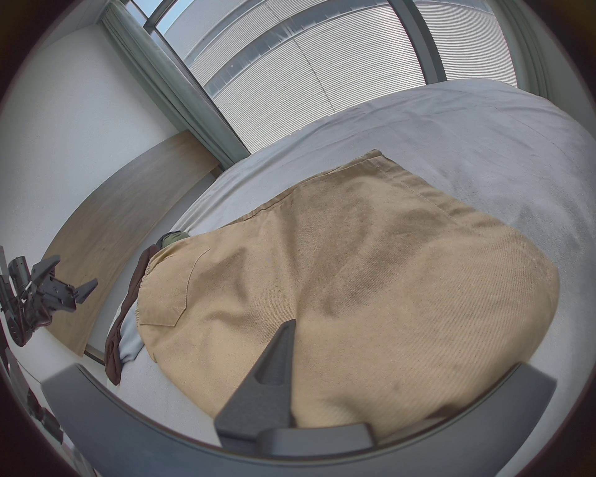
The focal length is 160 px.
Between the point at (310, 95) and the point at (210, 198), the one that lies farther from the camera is the point at (310, 95).
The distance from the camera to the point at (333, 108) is 82.7 cm.
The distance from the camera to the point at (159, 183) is 75.0 cm.
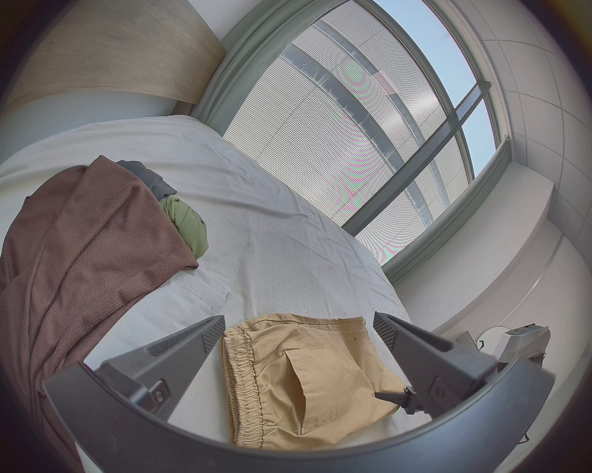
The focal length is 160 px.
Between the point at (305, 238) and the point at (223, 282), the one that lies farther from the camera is the point at (305, 238).
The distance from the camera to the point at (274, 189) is 81.9 cm.
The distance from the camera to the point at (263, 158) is 109.3 cm.
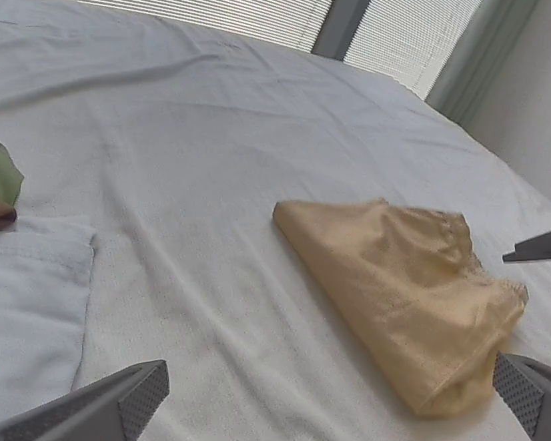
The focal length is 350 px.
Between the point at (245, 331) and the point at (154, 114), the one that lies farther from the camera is the point at (154, 114).
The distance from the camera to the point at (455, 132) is 115.5 cm.
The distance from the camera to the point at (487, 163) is 96.5 cm.
